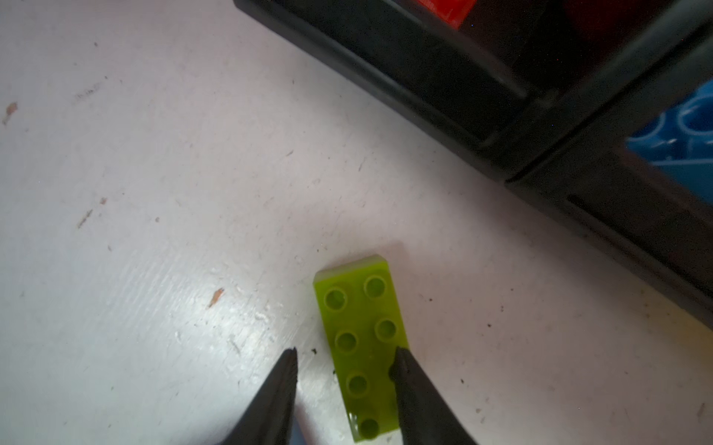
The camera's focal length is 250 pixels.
Along the tool's pointing axis, how far past the tip is the small green brick at x=355, y=291?
The small green brick at x=355, y=291: 1.6 centimeters.
To get my fingers lined up with the small green brick at x=355, y=291, which way and how far do I move sideways?
About 0.6 centimeters to the right.
